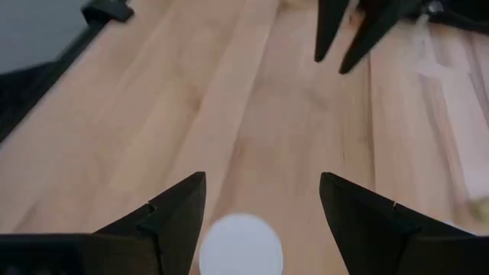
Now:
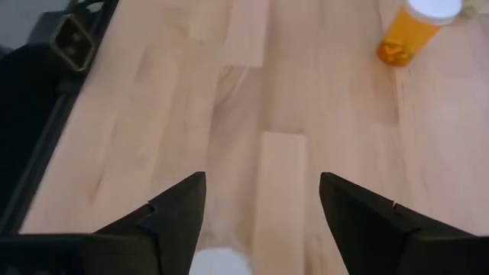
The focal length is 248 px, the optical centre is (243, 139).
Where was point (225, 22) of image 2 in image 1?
[170, 166]
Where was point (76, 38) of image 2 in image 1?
out of view
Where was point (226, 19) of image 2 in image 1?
[174, 161]
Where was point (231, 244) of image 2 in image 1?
out of view
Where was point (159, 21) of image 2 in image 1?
[83, 146]
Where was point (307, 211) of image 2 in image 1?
out of view
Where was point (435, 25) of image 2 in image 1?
out of view
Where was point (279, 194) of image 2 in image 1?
out of view
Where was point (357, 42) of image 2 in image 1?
hidden
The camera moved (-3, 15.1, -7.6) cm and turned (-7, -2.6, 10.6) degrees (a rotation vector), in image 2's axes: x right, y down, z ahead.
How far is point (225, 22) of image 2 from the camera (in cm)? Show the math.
Match in image 1: (170, 166)
Lens distortion: small
Without the rotation = (170, 166) rotated by (7, 2.6, -10.6) degrees = (186, 147)
Disparity in y = 147 - 22 = 125 px
Pixels from centre = 147 - 139 = 8 px
Depth = (focal length * move down - pixels from centre * move ahead) / disparity = (248 * 15.1 - 8 * (-7.6)) / 125 = (3744.8 - (-60.8)) / 125 = 3805.6 / 125 = 30.4 cm
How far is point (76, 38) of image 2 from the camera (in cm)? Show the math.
Match in image 1: out of view, so can't triangulate
Estimated depth ~ 25.3 cm
